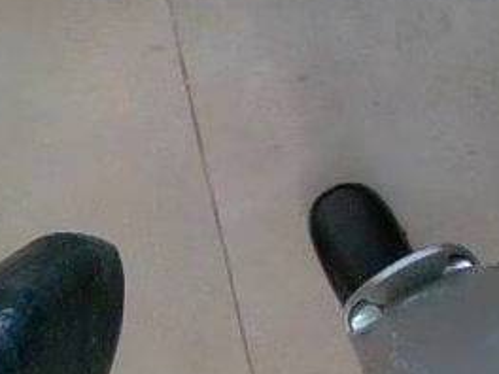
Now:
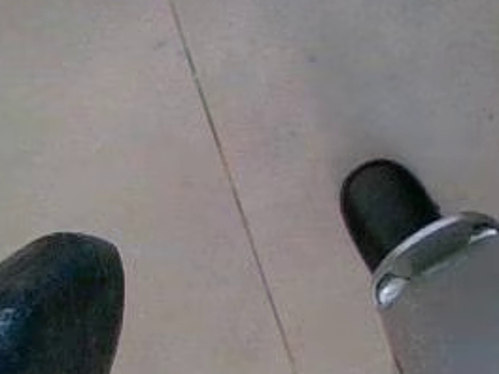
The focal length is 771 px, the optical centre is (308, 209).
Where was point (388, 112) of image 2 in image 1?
[371, 137]
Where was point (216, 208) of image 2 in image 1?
[193, 214]
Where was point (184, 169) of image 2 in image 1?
[166, 172]
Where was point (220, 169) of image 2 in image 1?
[201, 176]
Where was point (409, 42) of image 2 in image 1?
[398, 71]
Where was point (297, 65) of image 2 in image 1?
[287, 82]
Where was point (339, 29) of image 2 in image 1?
[331, 51]
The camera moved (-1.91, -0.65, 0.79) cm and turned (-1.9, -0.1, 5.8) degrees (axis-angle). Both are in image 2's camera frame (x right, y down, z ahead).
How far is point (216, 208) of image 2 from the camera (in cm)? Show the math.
Match in image 1: (193, 214)
Lens distortion: small
Corrected for the turn = (193, 214) rotated by (1.9, 0.1, -5.8) degrees = (194, 200)
Disparity in x = 194 − 216 = -22 px
Pixels from centre = 194 − 308 = -114 px
Depth = (focal length × move right − pixels from centre × move ahead) ÷ disparity = (771 × (-1.91) − (-114) × 0.79) ÷ (-22) = (-1472.61 − (-90.06)) ÷ (-22) = -1382.55 ÷ (-22) = 62.8 cm
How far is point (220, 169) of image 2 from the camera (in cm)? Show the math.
Match in image 1: (201, 176)
Lens distortion: small
Corrected for the turn = (201, 176) rotated by (1.9, 0.1, -5.8) degrees = (198, 161)
Disparity in x = 198 − 220 = -22 px
Pixels from centre = 198 − 308 = -110 px
Depth = (focal length × move right − pixels from centre × move ahead) ÷ disparity = (771 × (-1.91) − (-110) × 0.79) ÷ (-22) = (-1472.61 − (-86.9)) ÷ (-22) = -1385.71 ÷ (-22) = 63.0 cm
